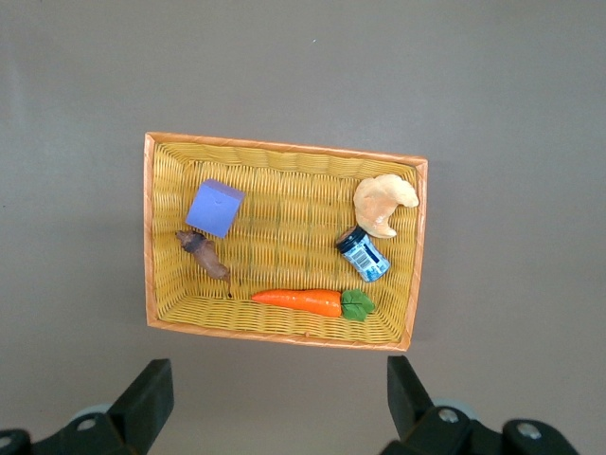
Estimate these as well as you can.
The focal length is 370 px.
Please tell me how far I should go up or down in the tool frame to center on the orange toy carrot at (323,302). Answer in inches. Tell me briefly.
It's 3.9 in down.
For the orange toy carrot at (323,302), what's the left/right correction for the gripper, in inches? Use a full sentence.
The side offset from the fingertips to the orange toy carrot at (323,302) works out to 1.7 in right.
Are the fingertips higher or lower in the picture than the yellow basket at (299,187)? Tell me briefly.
The fingertips are lower in the picture.
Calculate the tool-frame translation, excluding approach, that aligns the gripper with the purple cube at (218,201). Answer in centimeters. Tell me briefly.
Shift 10.7 cm left and 5.7 cm up.
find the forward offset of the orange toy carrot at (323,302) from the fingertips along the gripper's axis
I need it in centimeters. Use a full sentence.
Measured along the approach axis, the fingertips are short of the orange toy carrot at (323,302) by 39.0 cm.
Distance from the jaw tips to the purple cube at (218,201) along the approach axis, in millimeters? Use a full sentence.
Depth-wise, along the approach, the purple cube at (218,201) lies in front of the fingers by 357 mm.
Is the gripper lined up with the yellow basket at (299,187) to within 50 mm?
No
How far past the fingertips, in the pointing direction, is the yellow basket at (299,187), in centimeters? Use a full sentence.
Measured along the approach axis, the fingertips are short of the yellow basket at (299,187) by 41.5 cm.
